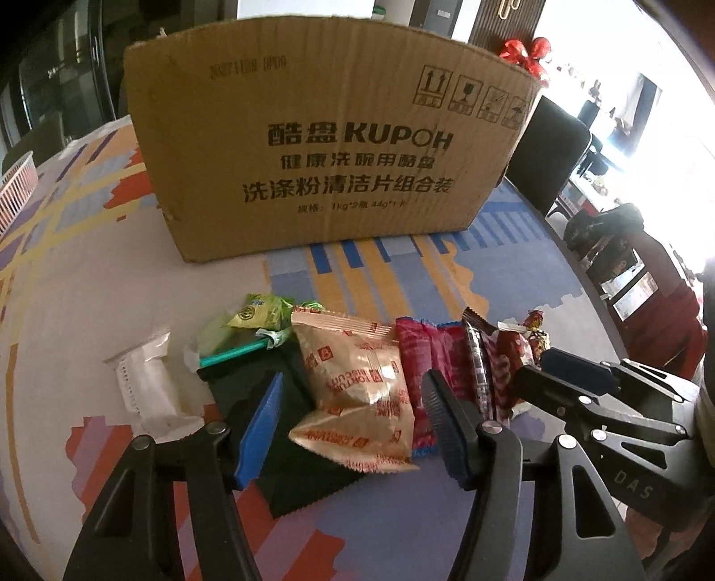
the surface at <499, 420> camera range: 0.125 m
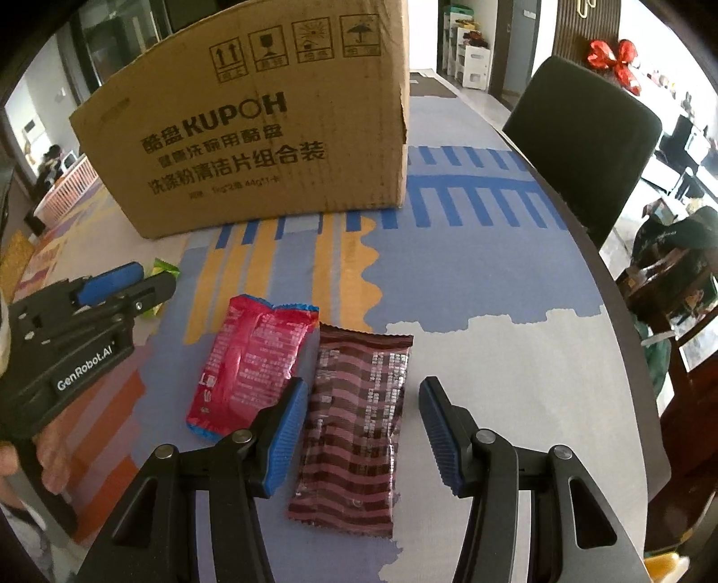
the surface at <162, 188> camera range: 0.146 m
